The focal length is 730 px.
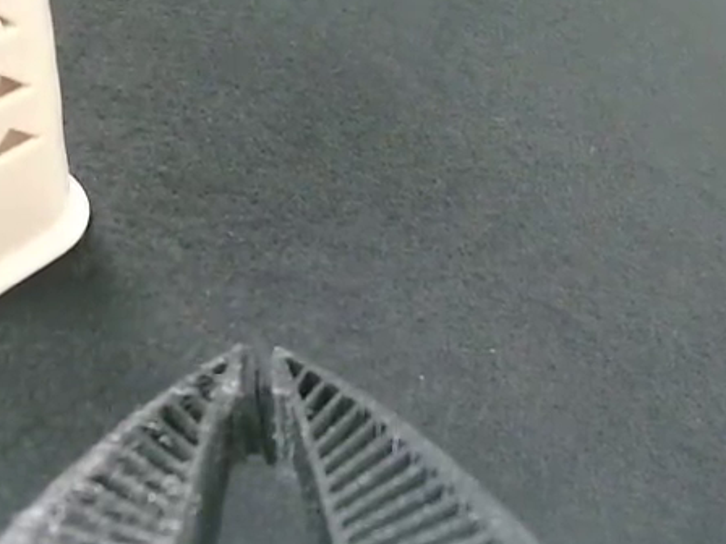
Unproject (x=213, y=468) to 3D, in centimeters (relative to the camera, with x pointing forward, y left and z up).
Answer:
(10.9, 2.2, -2.9)

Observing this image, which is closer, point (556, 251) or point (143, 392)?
point (143, 392)

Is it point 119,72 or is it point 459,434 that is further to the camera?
point 119,72

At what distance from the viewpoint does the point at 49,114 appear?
0.17 meters

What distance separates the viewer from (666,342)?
23.7 cm

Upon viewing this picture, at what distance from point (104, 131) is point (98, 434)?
0.345ft

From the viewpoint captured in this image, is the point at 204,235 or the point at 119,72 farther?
the point at 119,72

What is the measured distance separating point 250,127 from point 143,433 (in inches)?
6.28

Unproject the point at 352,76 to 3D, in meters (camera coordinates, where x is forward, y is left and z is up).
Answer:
(0.277, 0.004, 0.074)

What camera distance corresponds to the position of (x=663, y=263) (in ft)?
0.84

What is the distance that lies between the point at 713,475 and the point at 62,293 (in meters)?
0.19

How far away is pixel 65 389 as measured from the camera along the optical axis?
0.18 metres

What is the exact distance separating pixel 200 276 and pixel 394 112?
0.336ft

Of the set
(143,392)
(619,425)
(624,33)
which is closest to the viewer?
(143,392)

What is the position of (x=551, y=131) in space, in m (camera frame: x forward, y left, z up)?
(0.283, -0.071, 0.053)

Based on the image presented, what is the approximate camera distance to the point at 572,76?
1.004ft

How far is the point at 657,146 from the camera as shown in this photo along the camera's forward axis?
0.29 meters

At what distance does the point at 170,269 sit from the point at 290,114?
0.08 meters

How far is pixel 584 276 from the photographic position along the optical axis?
24.6cm

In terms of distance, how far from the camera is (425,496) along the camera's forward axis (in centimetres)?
10.0

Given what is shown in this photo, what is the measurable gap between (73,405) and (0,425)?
0.02m

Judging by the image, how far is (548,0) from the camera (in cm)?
33.6

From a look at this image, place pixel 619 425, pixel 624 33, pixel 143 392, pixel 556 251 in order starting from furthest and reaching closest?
pixel 624 33 > pixel 556 251 > pixel 619 425 > pixel 143 392
